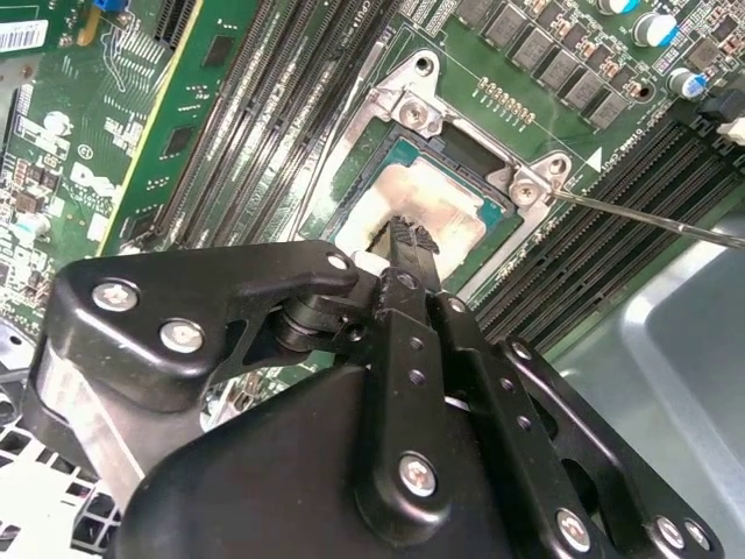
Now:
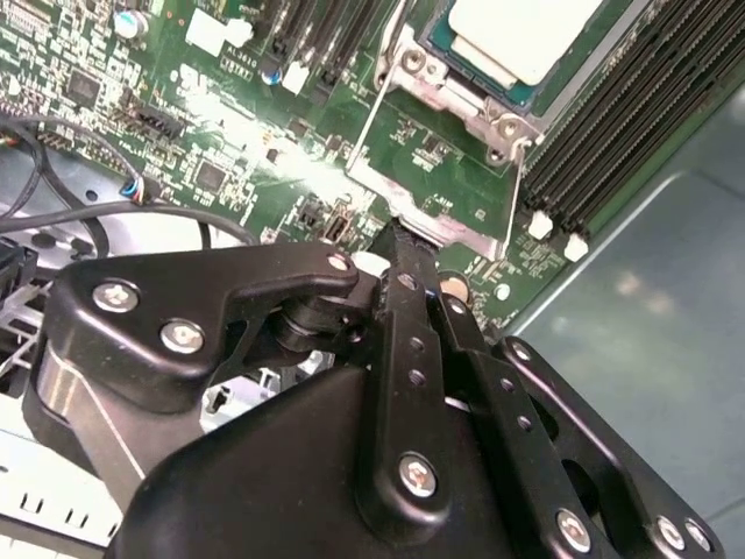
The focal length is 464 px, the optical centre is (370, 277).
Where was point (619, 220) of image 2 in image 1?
hidden
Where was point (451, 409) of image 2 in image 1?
on the gripper
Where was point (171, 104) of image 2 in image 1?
hidden
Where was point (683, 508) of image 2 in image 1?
on the gripper
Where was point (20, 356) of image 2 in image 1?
out of view
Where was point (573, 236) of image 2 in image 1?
hidden
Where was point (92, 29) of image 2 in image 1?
out of view
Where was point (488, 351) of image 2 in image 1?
on the gripper
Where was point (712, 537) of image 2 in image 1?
on the gripper
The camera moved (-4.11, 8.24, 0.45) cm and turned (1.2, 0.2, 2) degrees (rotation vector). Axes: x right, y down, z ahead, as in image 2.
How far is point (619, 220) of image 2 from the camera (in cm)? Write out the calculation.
In image 1: hidden, so can't triangulate
Depth by eye: about 20.4 cm
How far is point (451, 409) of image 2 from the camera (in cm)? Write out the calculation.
In image 1: it moves with the camera, so can't triangulate
Depth by eye: about 9.1 cm
